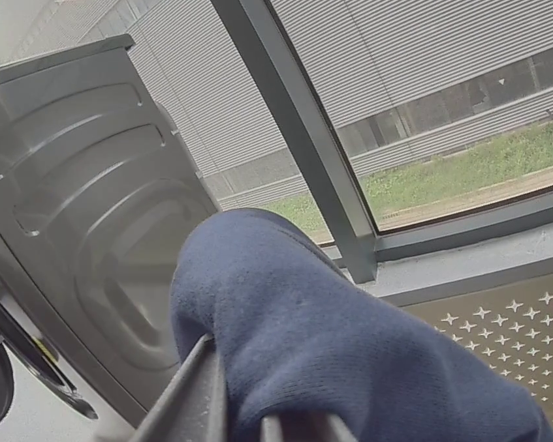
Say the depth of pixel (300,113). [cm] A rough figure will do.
77
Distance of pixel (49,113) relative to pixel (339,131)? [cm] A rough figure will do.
73
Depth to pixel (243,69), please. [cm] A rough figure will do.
88
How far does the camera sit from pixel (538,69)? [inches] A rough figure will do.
26
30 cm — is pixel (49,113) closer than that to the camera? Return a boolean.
false
